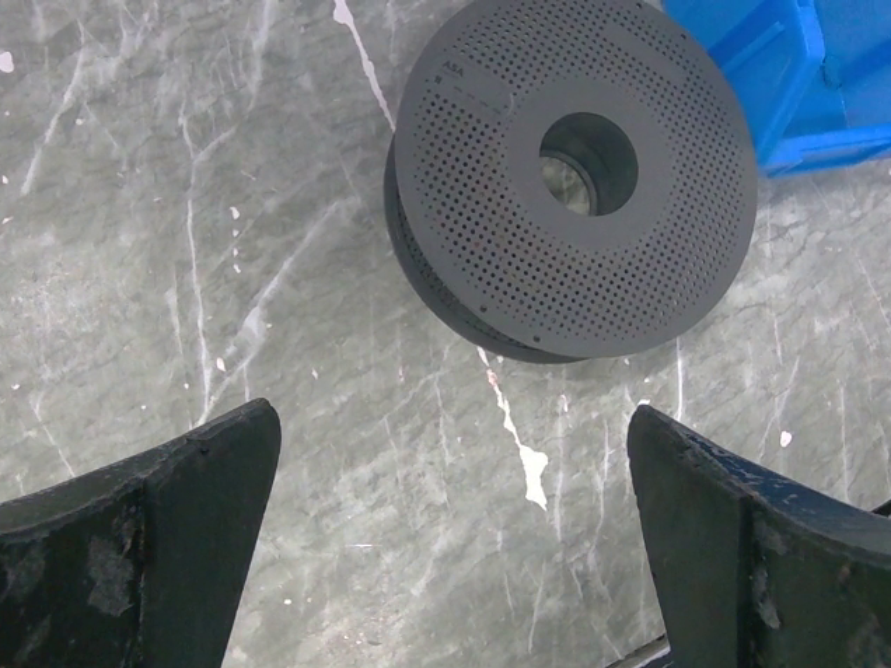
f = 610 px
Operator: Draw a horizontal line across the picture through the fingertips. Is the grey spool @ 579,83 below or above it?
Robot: above
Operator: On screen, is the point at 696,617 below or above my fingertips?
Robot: below
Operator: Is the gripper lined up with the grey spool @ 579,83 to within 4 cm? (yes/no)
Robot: no
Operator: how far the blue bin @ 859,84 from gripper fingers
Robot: 42.7 cm
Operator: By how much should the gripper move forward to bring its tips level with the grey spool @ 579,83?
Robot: 21.9 cm
